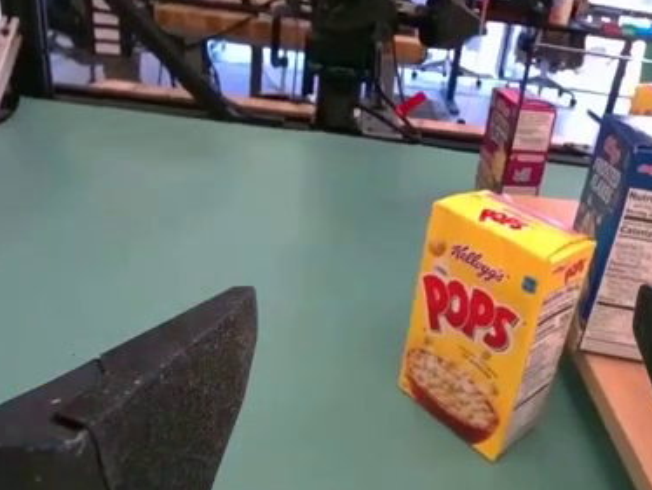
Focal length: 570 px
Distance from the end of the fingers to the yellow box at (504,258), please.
0.164 metres
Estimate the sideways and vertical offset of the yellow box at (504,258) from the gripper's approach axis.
right by 0.032 metres; down by 0.054 metres
